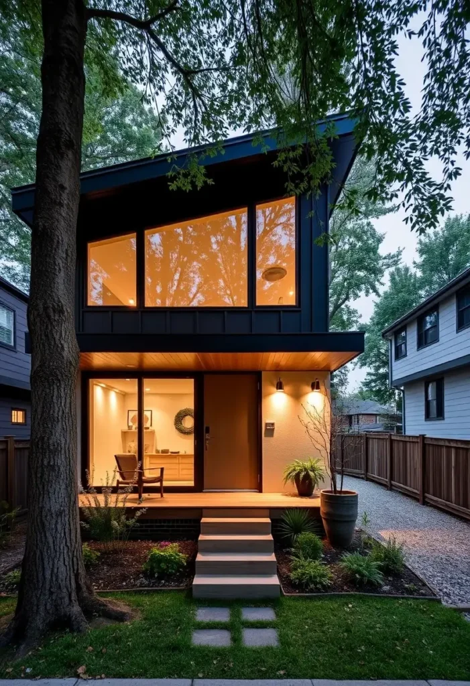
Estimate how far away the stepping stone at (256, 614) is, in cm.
371.1
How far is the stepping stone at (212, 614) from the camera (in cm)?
370.9
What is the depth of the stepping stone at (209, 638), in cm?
332.0
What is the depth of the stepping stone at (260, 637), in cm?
330.9
